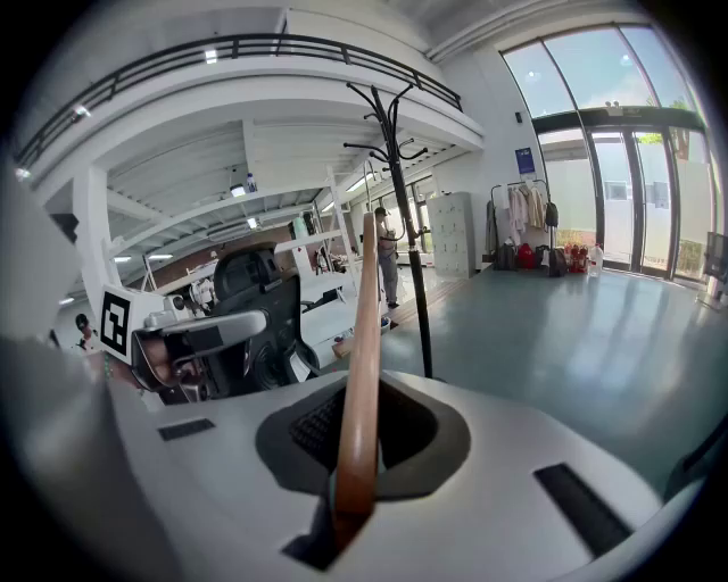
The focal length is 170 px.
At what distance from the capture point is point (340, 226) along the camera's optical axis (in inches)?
55.92

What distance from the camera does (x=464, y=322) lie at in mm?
1727

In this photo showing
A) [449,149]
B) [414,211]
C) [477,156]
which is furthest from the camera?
[414,211]

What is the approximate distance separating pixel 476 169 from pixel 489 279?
2.253 metres

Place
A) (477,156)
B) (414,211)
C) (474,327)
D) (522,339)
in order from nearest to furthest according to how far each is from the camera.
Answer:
(522,339) < (474,327) < (477,156) < (414,211)

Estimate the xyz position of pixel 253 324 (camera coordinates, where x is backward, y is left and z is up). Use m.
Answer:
(-0.145, 0.107, -0.036)

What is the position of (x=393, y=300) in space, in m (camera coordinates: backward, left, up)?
(-2.929, -0.475, -0.233)

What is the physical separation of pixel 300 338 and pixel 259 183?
3276 mm

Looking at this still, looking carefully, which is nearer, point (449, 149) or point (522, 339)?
point (522, 339)

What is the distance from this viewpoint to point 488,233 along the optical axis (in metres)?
2.920

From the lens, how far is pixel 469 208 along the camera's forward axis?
314.3 centimetres

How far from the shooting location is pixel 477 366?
3.627 feet

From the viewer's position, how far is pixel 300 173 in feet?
9.629

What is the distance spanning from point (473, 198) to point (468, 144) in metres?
1.103

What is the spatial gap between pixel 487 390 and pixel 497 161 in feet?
12.404

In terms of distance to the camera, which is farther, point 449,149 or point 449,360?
point 449,149

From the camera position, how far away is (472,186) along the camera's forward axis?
2.965 m

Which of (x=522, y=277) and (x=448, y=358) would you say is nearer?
(x=448, y=358)

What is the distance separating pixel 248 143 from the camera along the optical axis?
4.549 feet

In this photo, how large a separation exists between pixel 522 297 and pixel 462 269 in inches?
73.50

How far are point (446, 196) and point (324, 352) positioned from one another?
3.759 m

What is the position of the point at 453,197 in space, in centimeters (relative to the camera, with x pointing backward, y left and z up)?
(-313.3, -183.9, 188.7)

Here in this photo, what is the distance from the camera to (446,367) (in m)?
1.206
